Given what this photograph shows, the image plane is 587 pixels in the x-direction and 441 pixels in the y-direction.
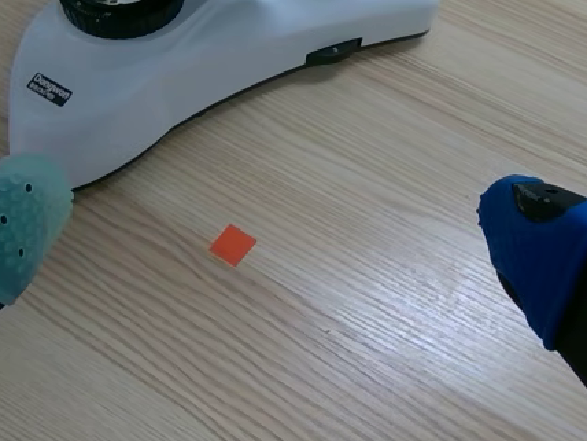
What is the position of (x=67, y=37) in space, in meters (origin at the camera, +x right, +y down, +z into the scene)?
(-0.117, -0.095, 0.275)

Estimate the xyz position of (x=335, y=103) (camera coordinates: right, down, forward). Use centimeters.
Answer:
(2.8, -7.8, 35.3)

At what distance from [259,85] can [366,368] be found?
0.192 meters

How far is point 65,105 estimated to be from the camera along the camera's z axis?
274mm

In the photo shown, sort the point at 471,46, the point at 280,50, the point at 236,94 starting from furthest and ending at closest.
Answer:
1. the point at 471,46
2. the point at 236,94
3. the point at 280,50

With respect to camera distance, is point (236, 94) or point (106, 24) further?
point (236, 94)

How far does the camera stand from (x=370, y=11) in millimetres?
336

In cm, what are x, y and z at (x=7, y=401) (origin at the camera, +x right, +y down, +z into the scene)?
(-13.5, 8.5, 26.3)

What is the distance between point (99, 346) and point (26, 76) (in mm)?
145

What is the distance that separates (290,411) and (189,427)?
48mm

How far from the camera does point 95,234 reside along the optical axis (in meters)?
0.303

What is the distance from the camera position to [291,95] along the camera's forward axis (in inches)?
13.94

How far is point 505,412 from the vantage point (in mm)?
273

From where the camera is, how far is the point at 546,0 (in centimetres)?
41.4

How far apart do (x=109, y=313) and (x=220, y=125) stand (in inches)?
5.16

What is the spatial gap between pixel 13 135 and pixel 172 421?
0.552 feet

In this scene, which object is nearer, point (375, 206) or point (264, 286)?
point (264, 286)

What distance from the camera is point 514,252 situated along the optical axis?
0.338 ft

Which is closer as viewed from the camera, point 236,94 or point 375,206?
point 375,206

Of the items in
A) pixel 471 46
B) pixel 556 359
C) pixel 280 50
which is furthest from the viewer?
pixel 471 46

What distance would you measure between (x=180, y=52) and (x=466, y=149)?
18.8 cm

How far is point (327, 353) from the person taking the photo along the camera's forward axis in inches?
11.07

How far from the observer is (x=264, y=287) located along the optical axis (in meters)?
0.295
